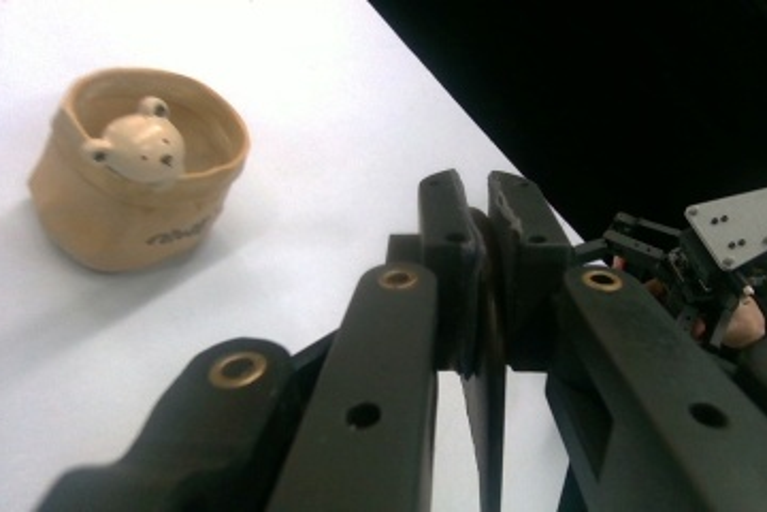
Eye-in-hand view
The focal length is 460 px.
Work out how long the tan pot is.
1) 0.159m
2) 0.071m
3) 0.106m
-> 3) 0.106m
